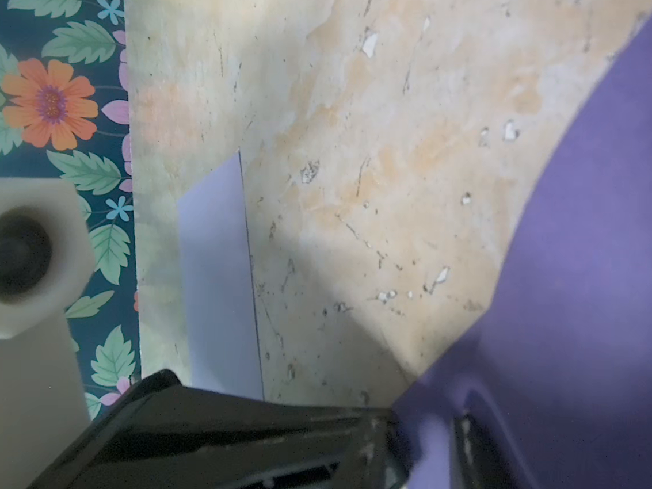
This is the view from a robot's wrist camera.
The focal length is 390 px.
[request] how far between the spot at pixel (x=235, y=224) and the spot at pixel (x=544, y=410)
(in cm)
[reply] 17.0cm
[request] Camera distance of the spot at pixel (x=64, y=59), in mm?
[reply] 576mm
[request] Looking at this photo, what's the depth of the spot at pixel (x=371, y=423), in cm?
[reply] 9.1cm
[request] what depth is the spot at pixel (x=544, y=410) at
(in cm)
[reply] 6.6cm
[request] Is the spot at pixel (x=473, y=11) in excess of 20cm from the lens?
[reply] no
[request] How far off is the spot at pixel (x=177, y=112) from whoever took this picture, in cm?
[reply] 28.6cm
